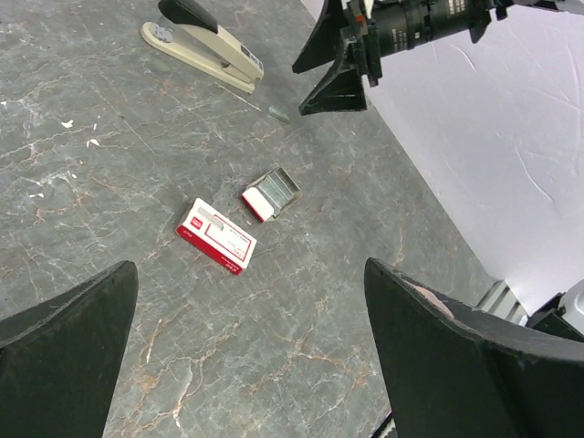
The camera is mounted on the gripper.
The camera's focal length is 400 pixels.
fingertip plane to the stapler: 37.5cm.
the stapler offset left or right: Left 2.5cm.
